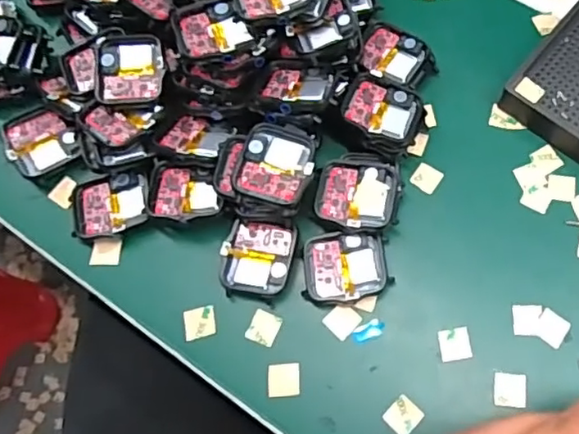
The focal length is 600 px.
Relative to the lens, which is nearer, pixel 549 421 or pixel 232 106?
pixel 549 421

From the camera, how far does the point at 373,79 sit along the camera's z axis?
1.107 feet

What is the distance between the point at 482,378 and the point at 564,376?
4.2cm

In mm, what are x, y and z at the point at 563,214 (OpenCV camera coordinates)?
(155, -1, 317)

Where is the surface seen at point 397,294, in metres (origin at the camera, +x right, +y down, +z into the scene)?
(0.060, 0.042, 0.323)

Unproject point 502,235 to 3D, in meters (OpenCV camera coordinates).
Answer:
(0.120, 0.011, 0.323)

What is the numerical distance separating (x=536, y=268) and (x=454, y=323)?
54 millimetres

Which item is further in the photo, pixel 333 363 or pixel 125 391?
pixel 125 391

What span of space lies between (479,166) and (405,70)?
0.07m

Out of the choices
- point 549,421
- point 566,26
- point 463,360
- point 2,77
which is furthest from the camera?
point 2,77

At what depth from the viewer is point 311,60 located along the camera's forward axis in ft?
1.07

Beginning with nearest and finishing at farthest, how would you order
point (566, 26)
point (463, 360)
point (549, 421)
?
point (549, 421) → point (463, 360) → point (566, 26)

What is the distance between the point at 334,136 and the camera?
35.4cm

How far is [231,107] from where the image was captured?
1.137ft

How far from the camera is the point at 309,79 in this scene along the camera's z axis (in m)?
0.33

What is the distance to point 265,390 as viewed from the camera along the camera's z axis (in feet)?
1.05

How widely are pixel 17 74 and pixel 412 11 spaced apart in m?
0.24

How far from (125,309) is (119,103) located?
114 mm

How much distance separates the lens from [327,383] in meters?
0.32

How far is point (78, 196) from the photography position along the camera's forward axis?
0.37m

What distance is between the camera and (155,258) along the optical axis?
1.176ft

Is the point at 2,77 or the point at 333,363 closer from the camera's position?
the point at 333,363

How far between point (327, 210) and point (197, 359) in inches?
4.05
